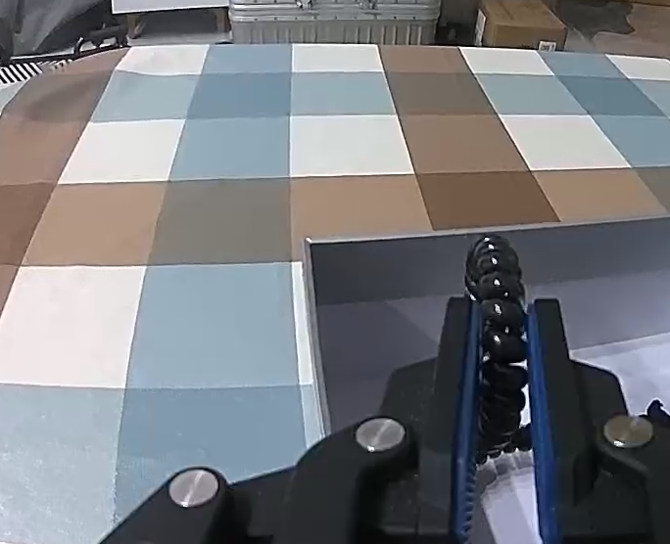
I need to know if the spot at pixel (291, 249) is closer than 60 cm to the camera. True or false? True.
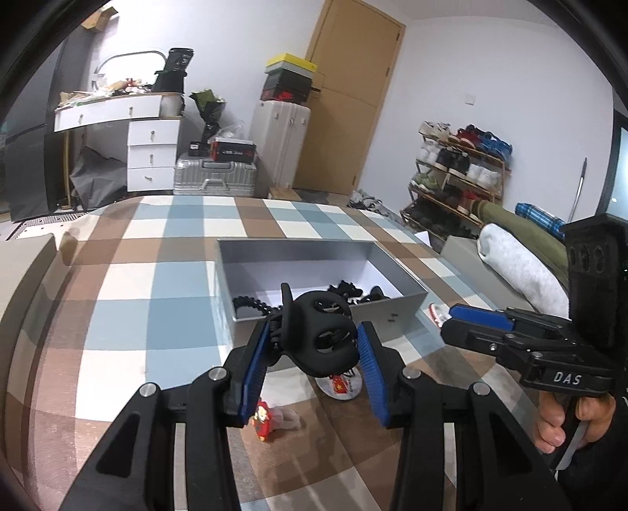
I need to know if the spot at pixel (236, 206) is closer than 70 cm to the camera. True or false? True.
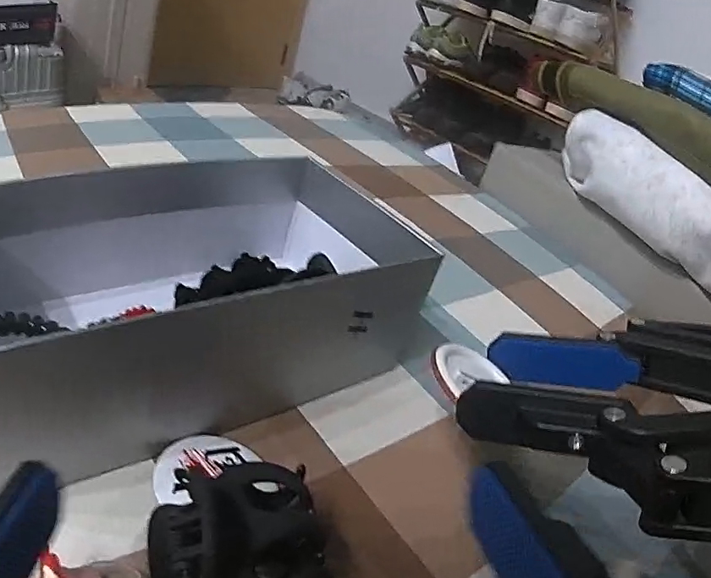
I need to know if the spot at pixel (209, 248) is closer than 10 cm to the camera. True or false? False.
